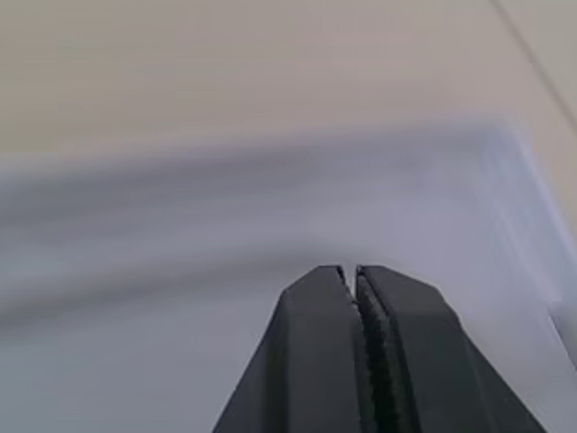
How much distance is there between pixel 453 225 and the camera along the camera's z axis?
158 mm

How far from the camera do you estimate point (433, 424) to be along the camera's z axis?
6.3cm

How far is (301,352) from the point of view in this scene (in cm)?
7.2

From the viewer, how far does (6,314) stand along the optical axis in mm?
119

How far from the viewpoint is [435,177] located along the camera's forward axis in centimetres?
17.5

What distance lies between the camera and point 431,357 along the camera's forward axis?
6.9cm

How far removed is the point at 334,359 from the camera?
7.1 centimetres

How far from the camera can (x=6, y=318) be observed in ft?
0.390

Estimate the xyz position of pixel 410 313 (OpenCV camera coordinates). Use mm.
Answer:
(12, 10, 74)

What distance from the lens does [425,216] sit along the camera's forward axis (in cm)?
15.7
